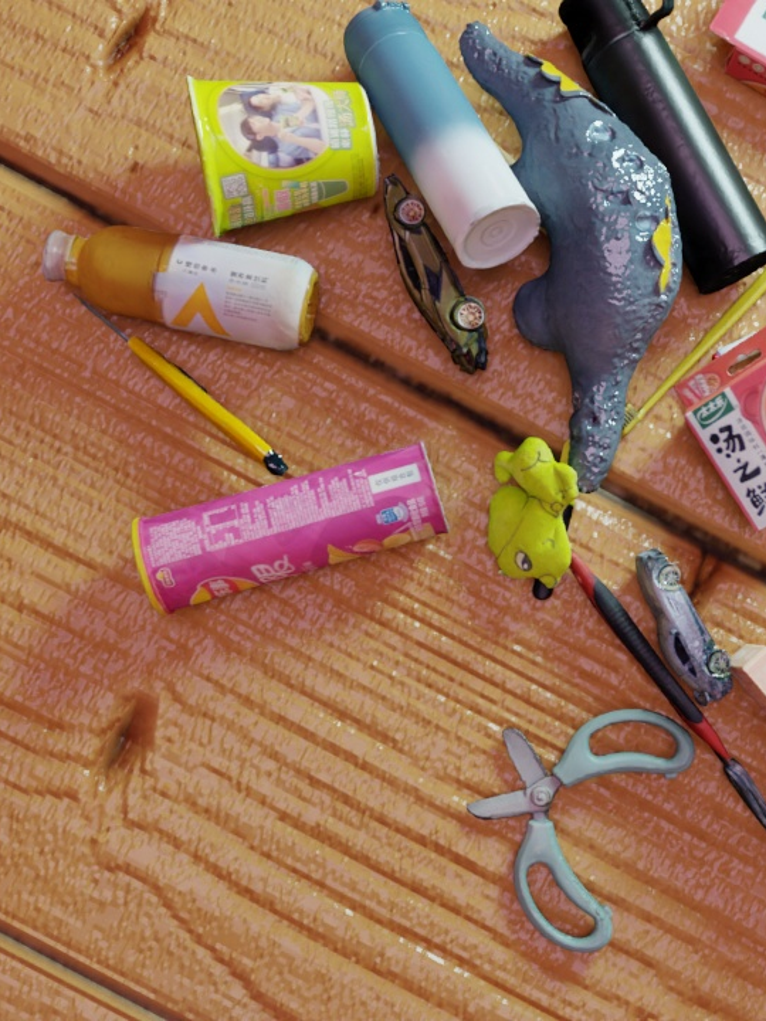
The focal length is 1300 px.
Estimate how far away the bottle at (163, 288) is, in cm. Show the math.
Opposite edges: (42, 253), (317, 309)
Physical size across the line of sight: about 20.1 cm
Size in the image = sqrt((317 - 42)^2 + (309 - 253)^2) = 281 px
Distance = focal length * physical size / size in the image = 1300 * 20.1 / 281 = 93.0 cm
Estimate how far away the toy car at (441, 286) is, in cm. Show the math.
Opposite edges: (382, 187), (486, 367)
Physical size across the line of sight: about 15.2 cm
Size in the image = sqrt((486 - 382)^2 + (367 - 187)^2) = 208 px
Distance = focal length * physical size / size in the image = 1300 * 15.2 / 208 = 95.0 cm
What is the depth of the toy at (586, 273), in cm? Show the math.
Opposite edges: (491, 32), (583, 491)
Physical size across the line of sight: about 33.8 cm
Size in the image = sqrt((583 - 491)^2 + (491 - 32)^2) = 468 px
Distance = focal length * physical size / size in the image = 1300 * 33.8 / 468 = 93.9 cm
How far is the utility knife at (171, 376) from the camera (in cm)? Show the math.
Opposite edges: (80, 297), (286, 474)
Physical size across the line of sight: about 19.6 cm
Size in the image = sqrt((286 - 80)^2 + (474 - 297)^2) = 272 px
Distance = focal length * physical size / size in the image = 1300 * 19.6 / 272 = 93.7 cm
